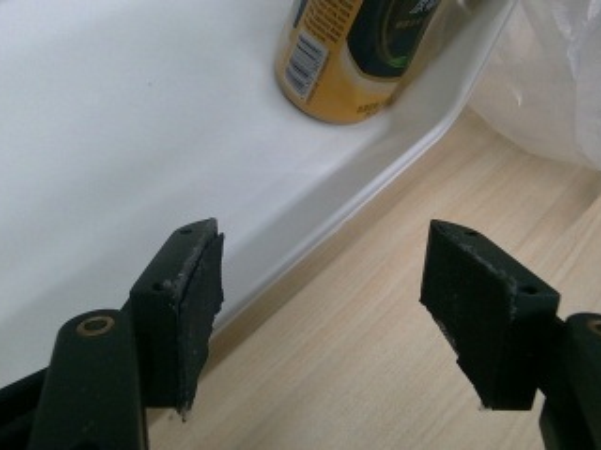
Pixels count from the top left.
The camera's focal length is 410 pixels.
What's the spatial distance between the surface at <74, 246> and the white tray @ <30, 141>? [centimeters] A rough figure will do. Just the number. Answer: 5
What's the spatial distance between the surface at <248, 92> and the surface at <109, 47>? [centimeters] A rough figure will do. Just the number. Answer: 7
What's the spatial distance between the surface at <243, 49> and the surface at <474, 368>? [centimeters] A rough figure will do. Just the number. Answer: 18
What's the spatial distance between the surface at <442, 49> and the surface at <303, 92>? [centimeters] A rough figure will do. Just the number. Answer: 6
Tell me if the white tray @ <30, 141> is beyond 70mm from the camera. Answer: Yes
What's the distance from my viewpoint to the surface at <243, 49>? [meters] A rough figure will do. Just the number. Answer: 0.21
